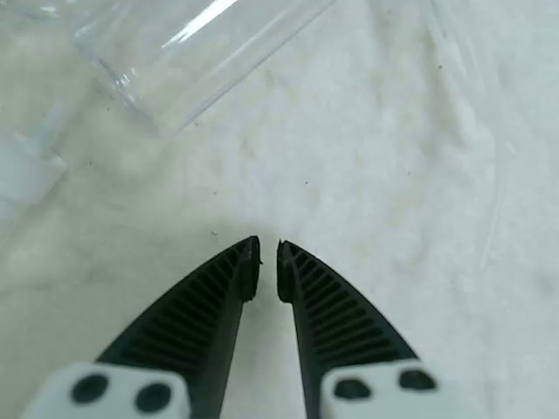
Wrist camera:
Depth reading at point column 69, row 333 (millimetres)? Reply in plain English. It's roughly 149 millimetres from the lens.
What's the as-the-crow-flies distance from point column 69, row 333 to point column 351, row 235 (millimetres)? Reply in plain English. Straight line: 113 millimetres.
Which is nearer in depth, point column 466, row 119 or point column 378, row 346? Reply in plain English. Looks like point column 378, row 346.
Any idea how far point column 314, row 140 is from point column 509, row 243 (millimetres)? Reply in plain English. Somewhere around 87 millimetres.
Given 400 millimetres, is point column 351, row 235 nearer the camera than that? Yes.
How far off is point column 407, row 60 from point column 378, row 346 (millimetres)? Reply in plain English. About 120 millimetres apart.
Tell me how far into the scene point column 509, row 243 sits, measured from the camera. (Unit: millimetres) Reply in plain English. The depth is 155 millimetres.
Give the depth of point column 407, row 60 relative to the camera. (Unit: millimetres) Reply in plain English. 160 millimetres or so.
